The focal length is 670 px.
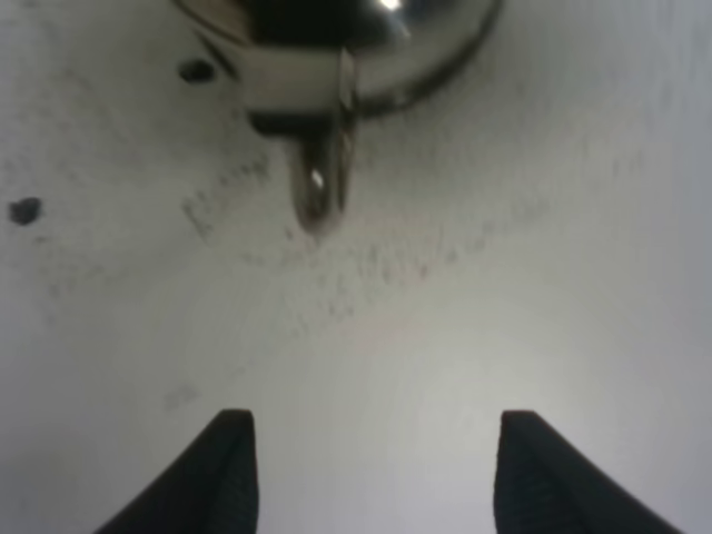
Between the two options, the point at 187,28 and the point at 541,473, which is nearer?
the point at 541,473

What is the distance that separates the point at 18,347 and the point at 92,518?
0.065 meters

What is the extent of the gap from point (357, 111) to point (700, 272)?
117mm

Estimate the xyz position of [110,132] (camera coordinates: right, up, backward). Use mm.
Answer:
(-76, 41, -213)

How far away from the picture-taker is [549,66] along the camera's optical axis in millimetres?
202

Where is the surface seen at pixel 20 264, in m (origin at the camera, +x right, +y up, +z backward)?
(-0.109, 0.000, -0.223)

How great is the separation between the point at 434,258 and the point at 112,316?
0.351 ft

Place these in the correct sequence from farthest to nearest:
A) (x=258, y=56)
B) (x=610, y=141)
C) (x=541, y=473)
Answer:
(x=610, y=141) → (x=258, y=56) → (x=541, y=473)

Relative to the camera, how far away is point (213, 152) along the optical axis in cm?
21.2

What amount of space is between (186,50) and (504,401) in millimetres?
149

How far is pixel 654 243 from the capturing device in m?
0.210

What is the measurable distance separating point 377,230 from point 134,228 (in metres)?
0.078

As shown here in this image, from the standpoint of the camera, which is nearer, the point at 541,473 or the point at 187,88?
the point at 541,473

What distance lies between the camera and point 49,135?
0.702 ft

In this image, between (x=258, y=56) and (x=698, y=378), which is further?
(x=698, y=378)

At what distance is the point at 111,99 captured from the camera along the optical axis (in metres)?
0.211

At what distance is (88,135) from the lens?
0.213 metres

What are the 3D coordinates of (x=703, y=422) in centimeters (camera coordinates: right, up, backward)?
(11.2, -5.1, -22.0)

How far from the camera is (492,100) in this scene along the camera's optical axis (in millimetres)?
204

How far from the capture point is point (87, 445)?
23.4 cm

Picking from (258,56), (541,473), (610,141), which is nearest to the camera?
(541,473)

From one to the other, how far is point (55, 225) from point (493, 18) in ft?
0.494

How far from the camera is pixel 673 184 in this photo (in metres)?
0.206
